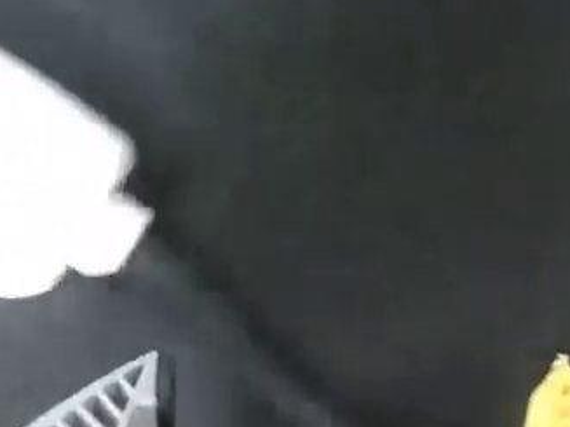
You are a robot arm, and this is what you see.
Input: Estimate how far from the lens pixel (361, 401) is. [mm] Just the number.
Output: 147
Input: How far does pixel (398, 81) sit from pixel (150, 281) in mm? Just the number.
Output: 55
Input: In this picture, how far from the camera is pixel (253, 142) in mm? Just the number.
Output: 138
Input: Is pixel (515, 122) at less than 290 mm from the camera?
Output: Yes.
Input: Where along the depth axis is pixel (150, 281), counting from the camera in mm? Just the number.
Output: 139
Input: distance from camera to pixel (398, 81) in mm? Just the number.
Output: 139
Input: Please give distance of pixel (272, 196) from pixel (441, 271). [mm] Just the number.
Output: 33
